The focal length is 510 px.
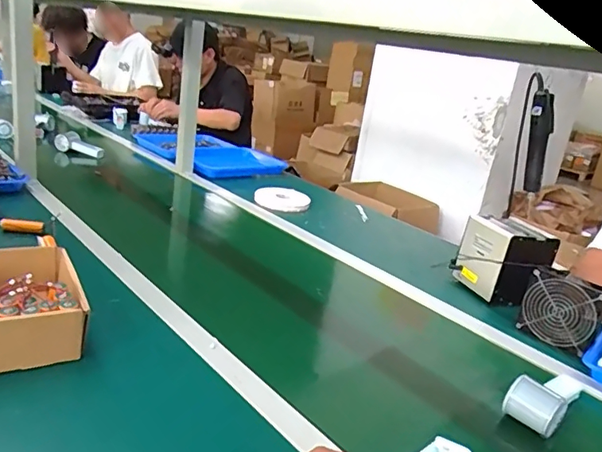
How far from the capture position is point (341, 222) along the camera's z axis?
1.39 meters

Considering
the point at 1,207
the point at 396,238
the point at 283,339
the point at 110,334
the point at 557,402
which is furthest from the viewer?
the point at 283,339

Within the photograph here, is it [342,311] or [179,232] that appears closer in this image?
[179,232]

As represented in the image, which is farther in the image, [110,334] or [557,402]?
[110,334]

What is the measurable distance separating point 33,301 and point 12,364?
0.245 ft

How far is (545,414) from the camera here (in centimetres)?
62.6

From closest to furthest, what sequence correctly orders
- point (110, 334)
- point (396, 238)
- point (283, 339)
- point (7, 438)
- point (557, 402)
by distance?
point (7, 438)
point (557, 402)
point (110, 334)
point (396, 238)
point (283, 339)

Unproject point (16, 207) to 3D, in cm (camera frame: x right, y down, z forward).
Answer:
(-60.4, -4.0, 108.1)

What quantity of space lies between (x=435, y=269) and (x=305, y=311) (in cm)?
121.5

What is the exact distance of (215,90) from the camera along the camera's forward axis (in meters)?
2.20

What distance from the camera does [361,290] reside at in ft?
6.89

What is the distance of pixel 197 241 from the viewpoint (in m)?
1.71

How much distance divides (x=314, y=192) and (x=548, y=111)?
2.443ft

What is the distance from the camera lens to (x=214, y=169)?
1.59m

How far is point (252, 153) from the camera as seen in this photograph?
1867 millimetres

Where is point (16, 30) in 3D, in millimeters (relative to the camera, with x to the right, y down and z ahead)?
(-632, -433, 1130)

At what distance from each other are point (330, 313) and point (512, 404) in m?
1.66

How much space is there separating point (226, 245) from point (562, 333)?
3.949 ft

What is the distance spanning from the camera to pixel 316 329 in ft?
7.72

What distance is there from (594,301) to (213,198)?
1119 mm

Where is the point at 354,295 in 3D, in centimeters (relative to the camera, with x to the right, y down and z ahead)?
(22.4, 29.3, 214.3)

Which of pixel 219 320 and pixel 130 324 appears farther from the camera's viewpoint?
pixel 219 320

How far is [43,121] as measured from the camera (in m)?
1.76
